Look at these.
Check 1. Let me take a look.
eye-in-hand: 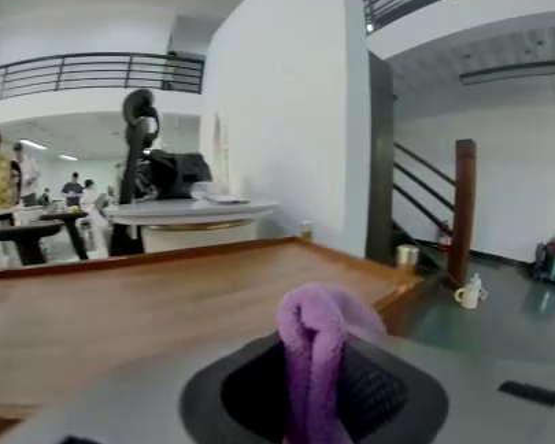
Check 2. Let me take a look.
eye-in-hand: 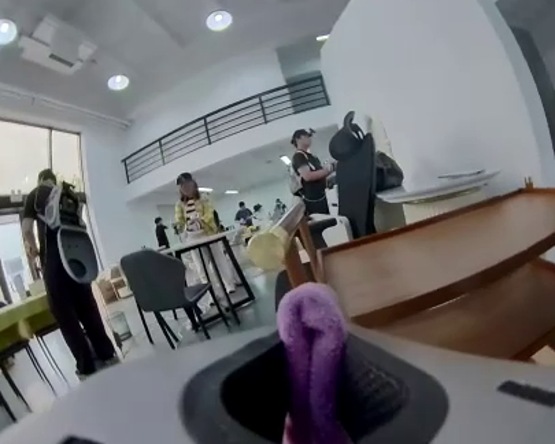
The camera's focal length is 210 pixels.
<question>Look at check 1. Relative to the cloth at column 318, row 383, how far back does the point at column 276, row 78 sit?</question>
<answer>80.0 cm</answer>
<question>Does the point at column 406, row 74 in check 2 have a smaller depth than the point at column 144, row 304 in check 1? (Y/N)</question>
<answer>N</answer>
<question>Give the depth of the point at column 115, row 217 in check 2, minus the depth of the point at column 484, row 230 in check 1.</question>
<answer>278.9 cm</answer>
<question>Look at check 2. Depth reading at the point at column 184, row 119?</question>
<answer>481.6 cm</answer>
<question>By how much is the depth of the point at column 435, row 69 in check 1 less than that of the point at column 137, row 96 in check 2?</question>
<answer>296.7 cm</answer>
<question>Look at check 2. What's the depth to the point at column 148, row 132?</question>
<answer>505.2 cm</answer>
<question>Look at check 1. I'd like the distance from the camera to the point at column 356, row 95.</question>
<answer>53.3 cm</answer>
